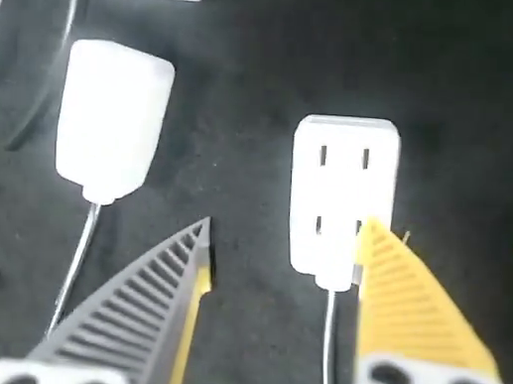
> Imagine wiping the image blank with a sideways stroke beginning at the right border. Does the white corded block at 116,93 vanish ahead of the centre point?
no
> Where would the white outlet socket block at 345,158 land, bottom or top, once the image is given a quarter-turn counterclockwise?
top
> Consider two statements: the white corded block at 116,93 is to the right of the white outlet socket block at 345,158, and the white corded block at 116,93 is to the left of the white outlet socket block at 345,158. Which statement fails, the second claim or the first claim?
the first claim
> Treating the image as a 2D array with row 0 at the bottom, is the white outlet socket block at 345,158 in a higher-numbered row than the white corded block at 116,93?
no
